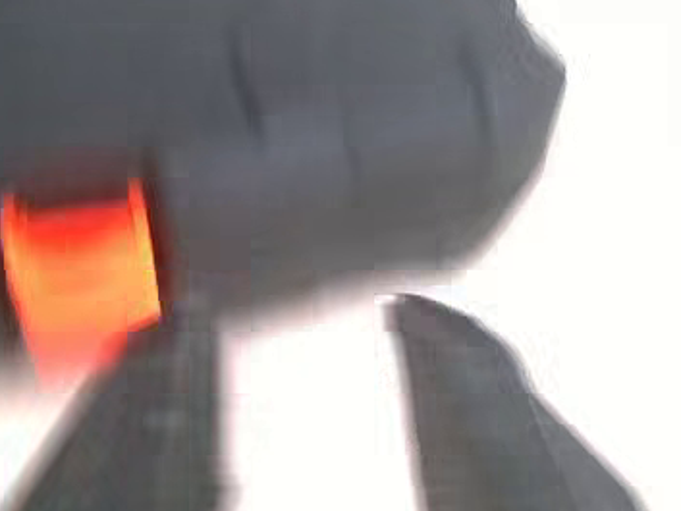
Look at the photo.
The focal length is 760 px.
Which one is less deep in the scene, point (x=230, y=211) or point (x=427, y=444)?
Going with point (x=427, y=444).
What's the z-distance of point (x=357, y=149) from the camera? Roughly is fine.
It's roughly 168 mm from the lens.
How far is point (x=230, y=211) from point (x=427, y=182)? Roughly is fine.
Just about 47 mm.
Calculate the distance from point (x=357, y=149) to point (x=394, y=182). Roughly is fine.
About 12 mm, straight-line.
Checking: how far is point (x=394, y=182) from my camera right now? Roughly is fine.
Point (x=394, y=182) sits about 174 mm away.
